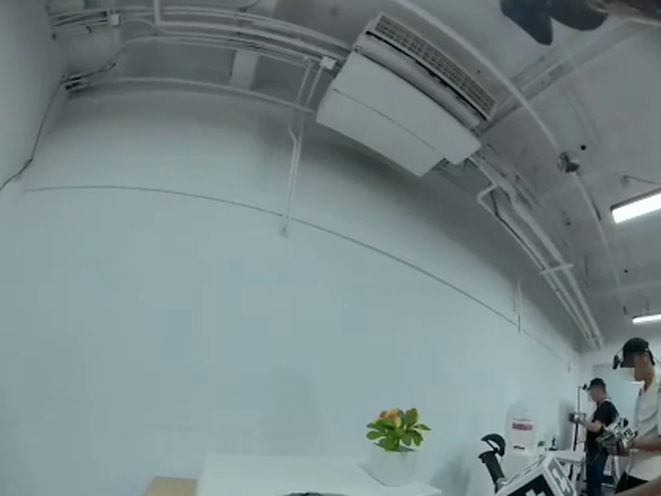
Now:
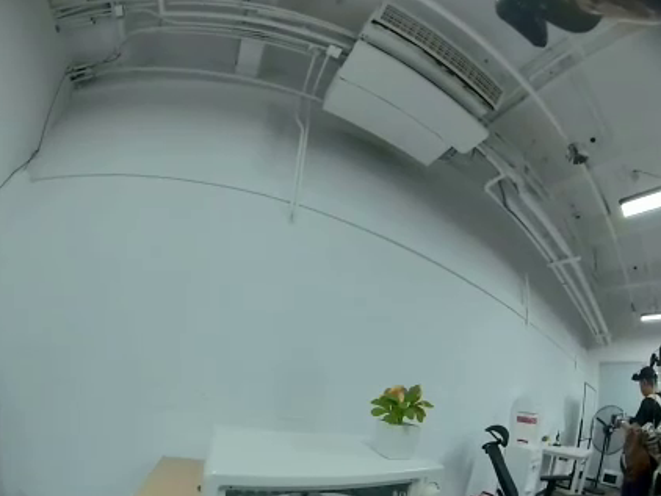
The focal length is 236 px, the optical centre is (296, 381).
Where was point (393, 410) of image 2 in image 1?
[390, 435]
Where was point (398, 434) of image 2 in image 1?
[396, 460]
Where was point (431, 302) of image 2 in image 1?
[424, 314]
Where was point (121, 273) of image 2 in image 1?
[112, 287]
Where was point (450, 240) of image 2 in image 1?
[442, 251]
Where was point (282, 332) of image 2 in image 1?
[276, 347]
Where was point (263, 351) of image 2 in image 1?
[257, 367]
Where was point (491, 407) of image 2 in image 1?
[485, 415]
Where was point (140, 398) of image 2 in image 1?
[131, 415]
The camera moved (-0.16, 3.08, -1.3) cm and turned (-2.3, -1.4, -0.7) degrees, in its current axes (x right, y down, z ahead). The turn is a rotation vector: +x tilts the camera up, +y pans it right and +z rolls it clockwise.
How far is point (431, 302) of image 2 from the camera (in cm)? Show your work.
Match in image 1: (424, 314)
Lens distortion: too large to triangulate
Depth by eye ~ 142.7 cm
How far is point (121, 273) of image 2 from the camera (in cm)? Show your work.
Match in image 1: (112, 287)
Lens distortion: too large to triangulate
Depth by eye ~ 89.8 cm
